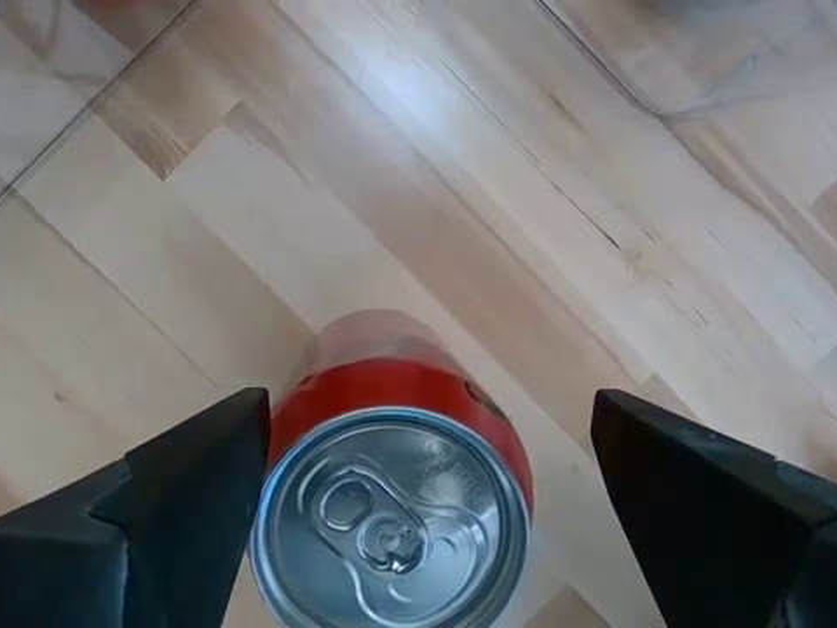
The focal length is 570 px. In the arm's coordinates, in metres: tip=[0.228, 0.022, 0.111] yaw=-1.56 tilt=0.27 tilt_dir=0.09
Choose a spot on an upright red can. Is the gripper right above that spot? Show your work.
Upright red can: at (396, 480)
Going straight down, the gripper lands at: (432, 412)
Offset right in the picture ≈ -0.007 m
Offset up in the picture ≈ -0.012 m
Picture right, in the arm's axes = (cos(yaw), sin(yaw)) = (cos(-1.56), sin(-1.56)) = (0.011, -1.000)
Picture up, in the arm's axes = (-sin(yaw), cos(yaw)) = (1.000, 0.011)
Move = offset right · picture right + offset up · picture up = -0.007 · (0.011, -1.000) + (-0.012) · (1.000, 0.011) = (-0.012, 0.007) m
New position = tip + move = (0.228, 0.022) + (-0.012, 0.007) = (0.216, 0.029) m
Length of the move = √((-0.012)² + 0.007²) = 0.014 m
Lined up (within 0.02 m)? 0.014 < 0.02, so yes
